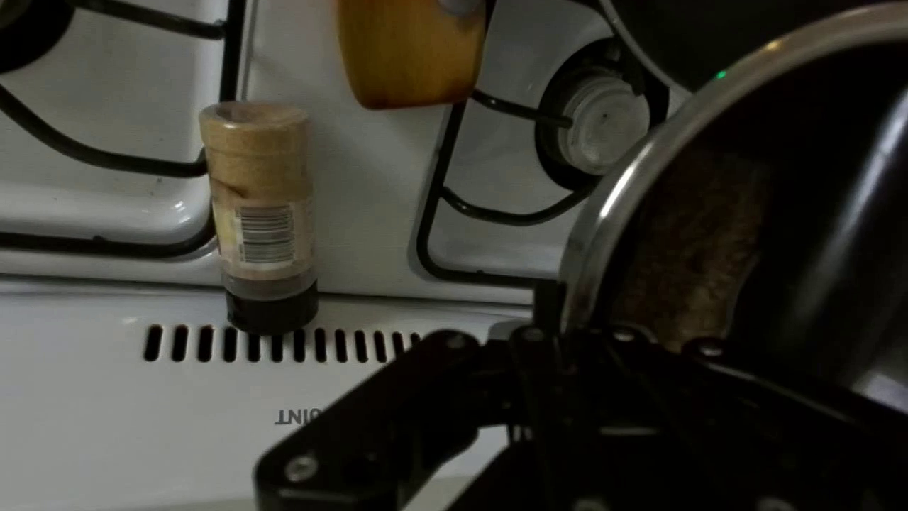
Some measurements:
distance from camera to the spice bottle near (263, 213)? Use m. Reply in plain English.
It's 0.219 m away.

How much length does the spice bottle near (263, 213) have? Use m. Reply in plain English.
About 0.106 m, I think.

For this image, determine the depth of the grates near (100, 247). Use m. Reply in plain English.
I'd estimate 0.248 m.

